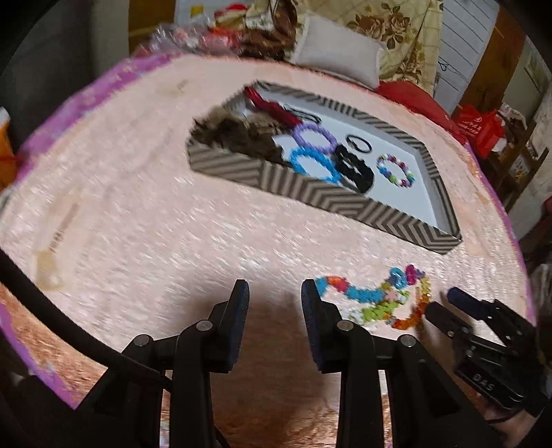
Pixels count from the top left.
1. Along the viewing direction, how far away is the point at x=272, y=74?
17.4 in.
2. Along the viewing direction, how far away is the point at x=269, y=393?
4.6 in.
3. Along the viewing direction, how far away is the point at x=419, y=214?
9.5 in.
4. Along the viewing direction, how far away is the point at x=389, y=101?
20.3 in.
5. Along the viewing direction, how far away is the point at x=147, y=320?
4.9 in.
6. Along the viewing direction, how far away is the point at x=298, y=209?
8.1 in.
